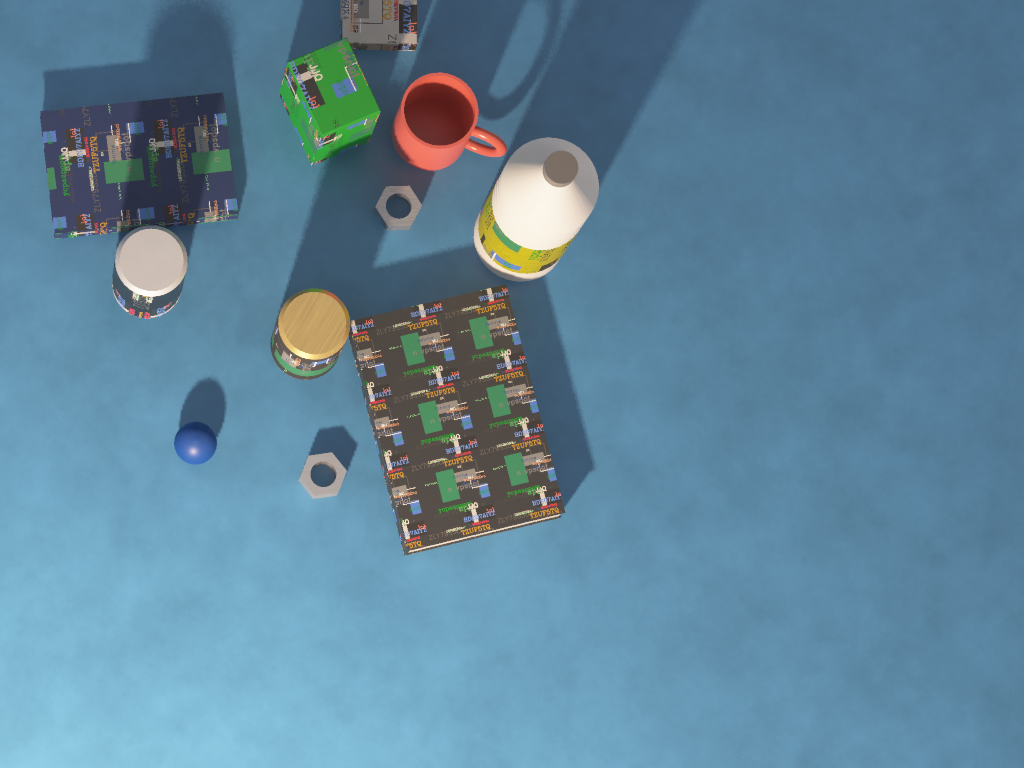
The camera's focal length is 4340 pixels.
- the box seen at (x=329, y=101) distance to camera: 13.1 ft
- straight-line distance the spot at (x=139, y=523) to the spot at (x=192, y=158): 1.1 ft
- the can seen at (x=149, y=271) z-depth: 13.0 ft
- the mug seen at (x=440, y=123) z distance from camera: 13.5 ft
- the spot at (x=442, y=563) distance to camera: 13.3 ft
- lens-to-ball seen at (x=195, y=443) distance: 13.2 ft
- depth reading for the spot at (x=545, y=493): 13.3 ft
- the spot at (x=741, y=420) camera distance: 13.5 ft
